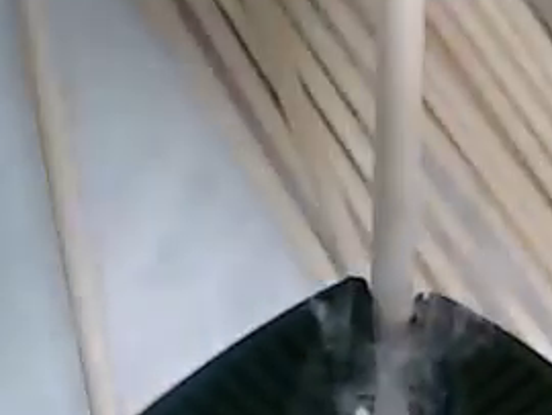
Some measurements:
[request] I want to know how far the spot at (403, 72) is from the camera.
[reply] Approximately 4.7 inches
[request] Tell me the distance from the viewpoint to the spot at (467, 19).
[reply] Approximately 8.4 inches
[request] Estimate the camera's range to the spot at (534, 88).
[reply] Approximately 8.4 inches
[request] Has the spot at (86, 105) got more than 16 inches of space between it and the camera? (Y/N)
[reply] N
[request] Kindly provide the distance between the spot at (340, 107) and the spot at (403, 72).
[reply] Approximately 3.7 inches
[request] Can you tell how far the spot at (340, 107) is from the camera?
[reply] Approximately 8.3 inches
